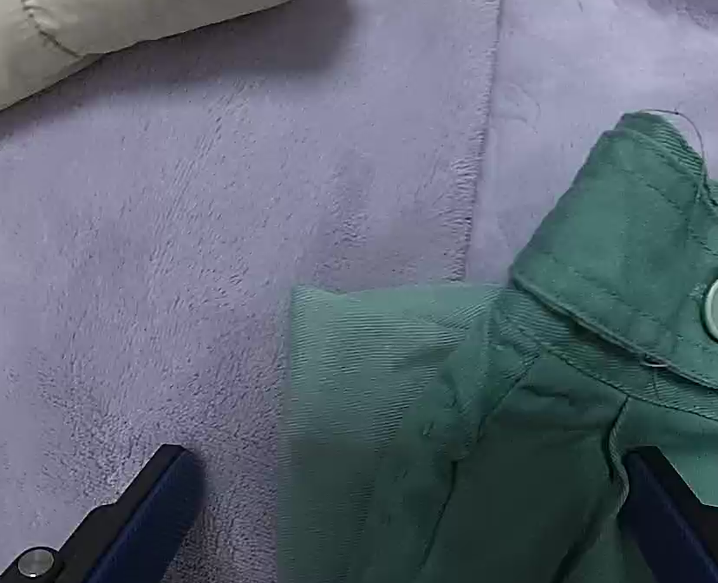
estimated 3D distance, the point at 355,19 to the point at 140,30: 2.5 inches
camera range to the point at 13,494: 4.5 inches
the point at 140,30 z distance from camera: 4.3 inches
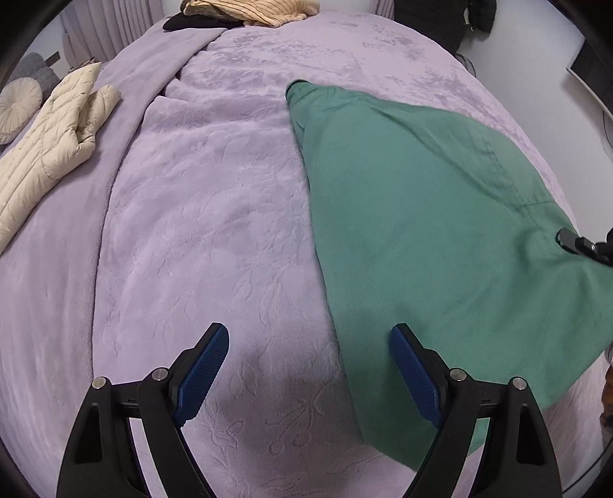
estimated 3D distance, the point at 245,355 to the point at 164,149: 10.6 inches
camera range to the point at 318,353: 7.0 inches
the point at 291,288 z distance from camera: 7.6 inches
